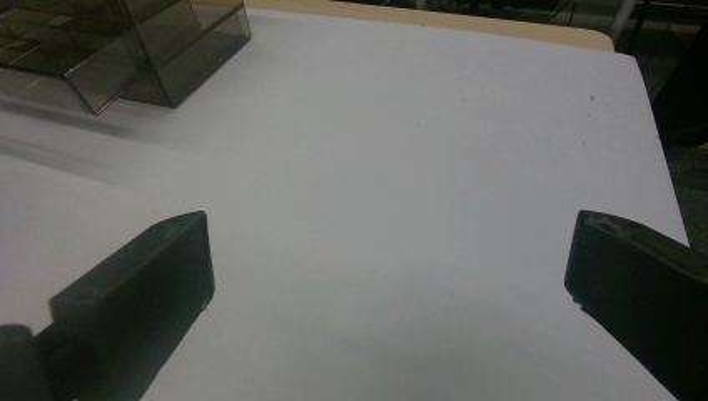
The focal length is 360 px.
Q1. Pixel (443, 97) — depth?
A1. About 11.6 in

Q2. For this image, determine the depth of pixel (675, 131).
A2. About 42.0 in

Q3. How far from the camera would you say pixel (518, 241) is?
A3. About 8.0 in

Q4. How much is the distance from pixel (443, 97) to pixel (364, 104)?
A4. About 2.5 in

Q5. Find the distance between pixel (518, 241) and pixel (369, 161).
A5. About 4.2 in

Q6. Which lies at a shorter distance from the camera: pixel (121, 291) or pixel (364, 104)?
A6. Pixel (121, 291)

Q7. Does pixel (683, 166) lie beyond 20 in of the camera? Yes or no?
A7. Yes

